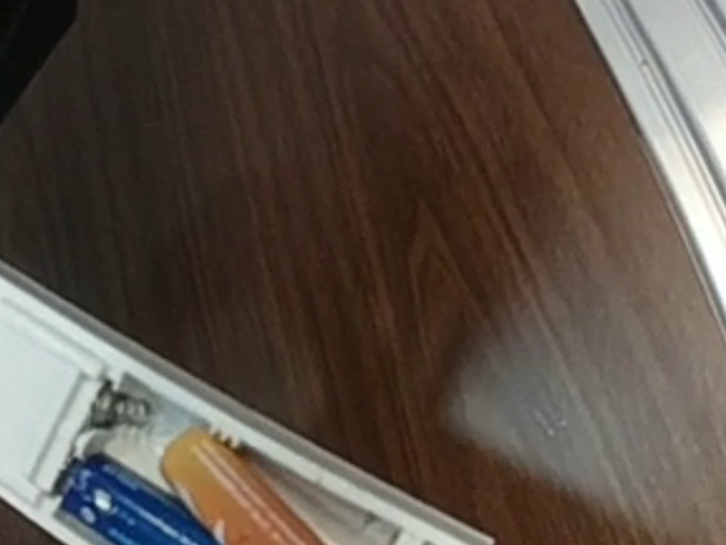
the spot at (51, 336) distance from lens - 12.0 centimetres.
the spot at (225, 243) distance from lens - 34.5 centimetres.
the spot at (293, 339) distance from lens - 32.0 centimetres.
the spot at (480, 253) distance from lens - 30.0 centimetres.
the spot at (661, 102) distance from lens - 28.8 centimetres.
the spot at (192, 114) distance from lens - 37.2 centimetres.
